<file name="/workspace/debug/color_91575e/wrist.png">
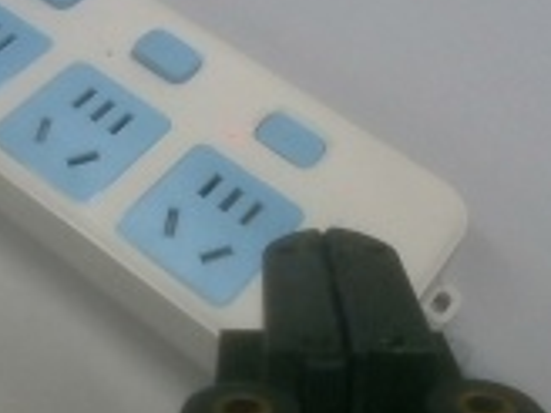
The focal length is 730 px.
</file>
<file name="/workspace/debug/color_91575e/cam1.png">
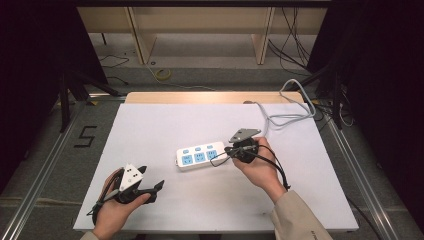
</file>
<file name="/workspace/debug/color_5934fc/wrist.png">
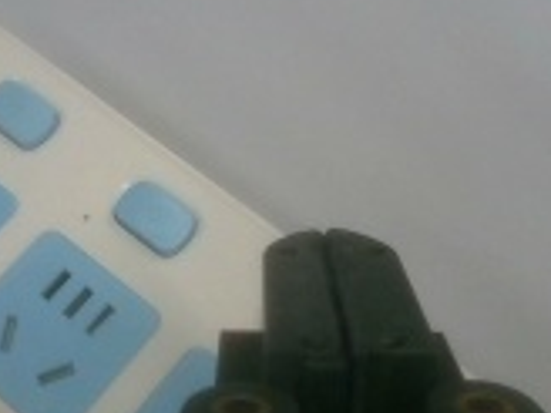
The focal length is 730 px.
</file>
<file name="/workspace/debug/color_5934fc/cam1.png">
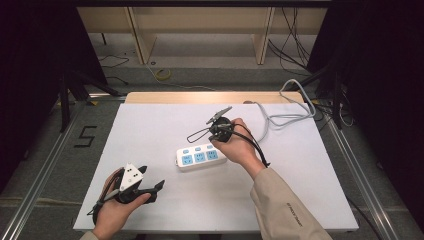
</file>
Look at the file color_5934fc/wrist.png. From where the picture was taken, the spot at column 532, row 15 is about nine inches away.
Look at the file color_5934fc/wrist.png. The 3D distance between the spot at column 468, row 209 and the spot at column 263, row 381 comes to five inches.
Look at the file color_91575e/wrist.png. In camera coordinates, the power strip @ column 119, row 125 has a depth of seven inches.
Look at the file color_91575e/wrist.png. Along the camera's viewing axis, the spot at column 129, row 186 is seven inches out.
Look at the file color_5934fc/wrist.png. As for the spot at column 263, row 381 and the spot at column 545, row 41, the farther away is the spot at column 545, row 41.
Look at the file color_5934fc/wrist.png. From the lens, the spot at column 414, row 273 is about eight inches away.
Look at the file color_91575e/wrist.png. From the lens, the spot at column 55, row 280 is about eight inches away.
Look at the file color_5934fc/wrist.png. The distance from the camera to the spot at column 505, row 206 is eight inches.
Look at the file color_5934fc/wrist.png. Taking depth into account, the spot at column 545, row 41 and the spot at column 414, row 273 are three inches apart.
